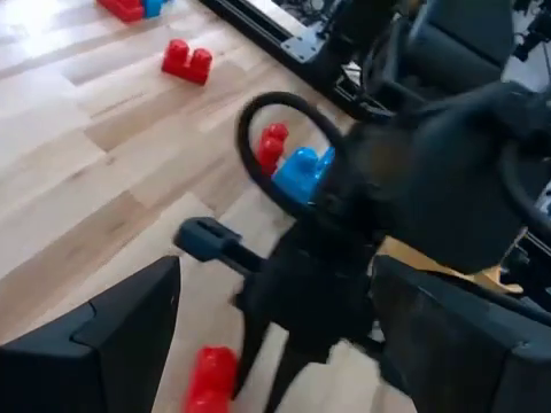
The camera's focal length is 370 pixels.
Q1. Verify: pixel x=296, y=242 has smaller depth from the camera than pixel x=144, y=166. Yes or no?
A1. Yes.

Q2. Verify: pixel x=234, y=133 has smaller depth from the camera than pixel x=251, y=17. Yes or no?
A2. Yes.

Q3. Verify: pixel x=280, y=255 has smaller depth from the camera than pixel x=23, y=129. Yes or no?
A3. Yes.

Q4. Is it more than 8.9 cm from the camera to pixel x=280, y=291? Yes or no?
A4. Yes.

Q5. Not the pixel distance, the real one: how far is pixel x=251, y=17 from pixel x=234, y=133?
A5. Estimated: 30.2 cm.

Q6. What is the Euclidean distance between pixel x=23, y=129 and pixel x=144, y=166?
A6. ~11.9 cm

